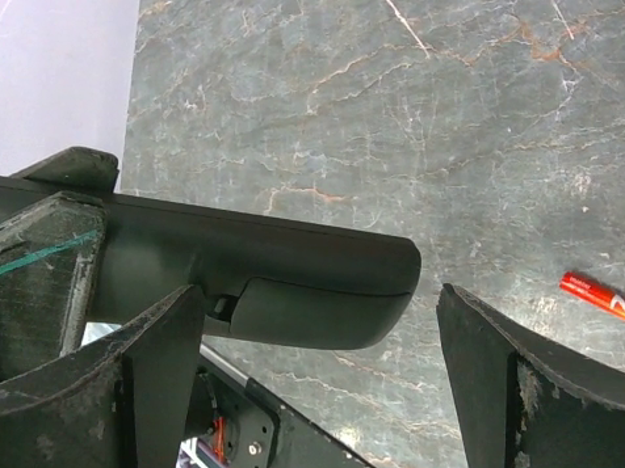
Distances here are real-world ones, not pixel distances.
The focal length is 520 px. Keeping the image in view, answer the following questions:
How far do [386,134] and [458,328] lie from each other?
0.248 m

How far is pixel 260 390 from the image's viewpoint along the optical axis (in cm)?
45.7

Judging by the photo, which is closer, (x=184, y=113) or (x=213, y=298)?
(x=213, y=298)

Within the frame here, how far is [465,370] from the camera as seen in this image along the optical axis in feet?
0.402

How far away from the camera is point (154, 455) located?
0.354 ft

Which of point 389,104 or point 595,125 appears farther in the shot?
point 389,104

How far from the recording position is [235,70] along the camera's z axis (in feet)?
1.541

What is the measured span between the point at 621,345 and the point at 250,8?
38.7cm

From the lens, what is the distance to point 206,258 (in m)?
0.149

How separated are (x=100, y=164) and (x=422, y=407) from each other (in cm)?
27.8

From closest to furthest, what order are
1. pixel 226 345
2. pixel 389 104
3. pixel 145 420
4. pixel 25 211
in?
pixel 145 420 < pixel 25 211 < pixel 389 104 < pixel 226 345

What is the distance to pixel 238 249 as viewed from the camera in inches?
5.94

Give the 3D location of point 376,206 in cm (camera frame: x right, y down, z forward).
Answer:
(4.5, -2.0, 36.5)

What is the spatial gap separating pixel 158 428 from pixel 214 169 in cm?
40.3

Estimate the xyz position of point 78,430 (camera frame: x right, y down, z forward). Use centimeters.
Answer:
(-3.4, 2.9, 7.5)

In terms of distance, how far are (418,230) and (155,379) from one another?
10.12 inches

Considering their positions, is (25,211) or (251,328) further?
(251,328)

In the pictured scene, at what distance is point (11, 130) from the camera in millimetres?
590

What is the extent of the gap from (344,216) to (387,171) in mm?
51

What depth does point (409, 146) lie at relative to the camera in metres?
0.344

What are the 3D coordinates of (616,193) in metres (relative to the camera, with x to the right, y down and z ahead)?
(0.157, -0.021, 0.259)

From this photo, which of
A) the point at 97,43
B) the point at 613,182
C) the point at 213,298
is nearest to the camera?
the point at 213,298

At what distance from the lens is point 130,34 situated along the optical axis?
1.995ft
